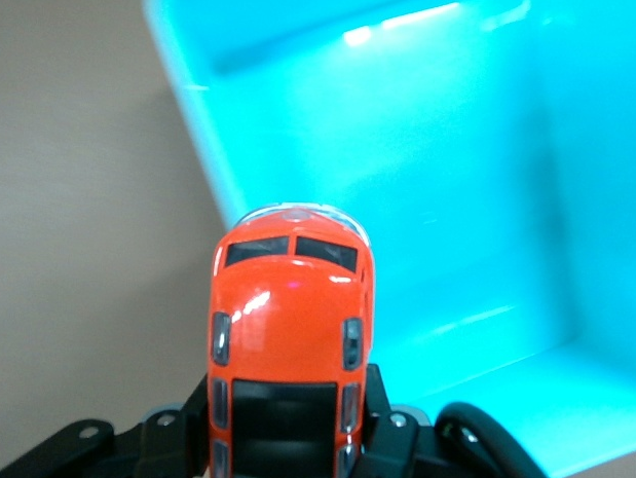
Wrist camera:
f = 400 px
Input: Point [370, 86] further away than point [180, 34]?
Output: yes
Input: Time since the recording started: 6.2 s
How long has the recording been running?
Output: The recording has been running for 6.2 seconds.
Input: Point [227, 273] vs point [483, 256]: is the first one farther from the camera?
Output: no
Input: Find the depth of point [210, 331]. Use cm. Just the number.
Output: 10.8
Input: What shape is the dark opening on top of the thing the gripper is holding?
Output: Roughly rectangular
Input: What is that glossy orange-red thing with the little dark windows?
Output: A toy vehicle
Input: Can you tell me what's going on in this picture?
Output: A black gripper is holding a shiny toy vehicle, seen from above. Just beyond it is a bright blue bin that looks empty, sitting on a plain greyish surface. The picture is a little blurry.
Input: How much further from the lens than the spot at [290, 331] is point [116, 404] (cm)? Just the number.
Output: 19.6
